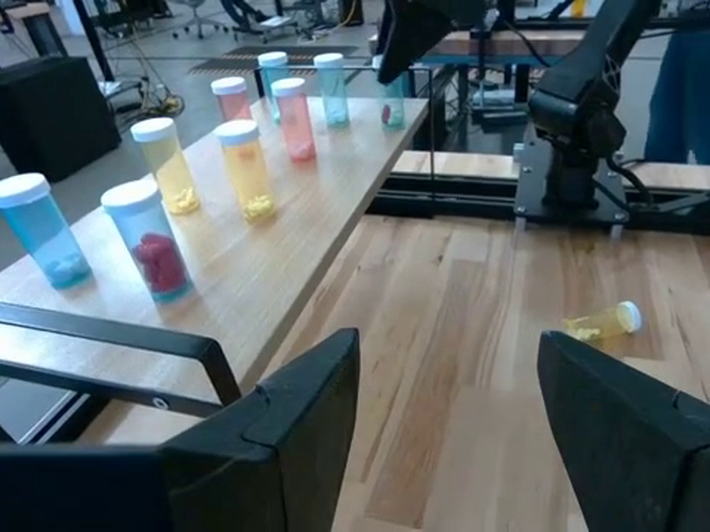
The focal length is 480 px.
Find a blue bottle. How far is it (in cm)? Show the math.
Location: (327, 61)
Edge pixels: (328, 53), (334, 125)
Size in the image = sqrt((334 - 328)^2 + (125 - 53)^2) = 72 px
True size ≈ 6.3 cm
Depth = focal length * true size / size in the image = 480 * 6.3 / 72 = 42.0 cm
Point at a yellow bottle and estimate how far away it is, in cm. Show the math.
Location: (238, 133)
Edge pixels: (233, 122), (262, 218)
Size in the image = sqrt((262 - 233)^2 + (218 - 122)^2) = 100 px
True size ≈ 6.4 cm
Depth = focal length * true size / size in the image = 480 * 6.4 / 100 = 30.7 cm
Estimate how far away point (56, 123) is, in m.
2.567
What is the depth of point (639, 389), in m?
0.076
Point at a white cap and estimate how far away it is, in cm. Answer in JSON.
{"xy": [21, 189], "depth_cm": 24.3}
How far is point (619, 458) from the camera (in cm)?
7.4
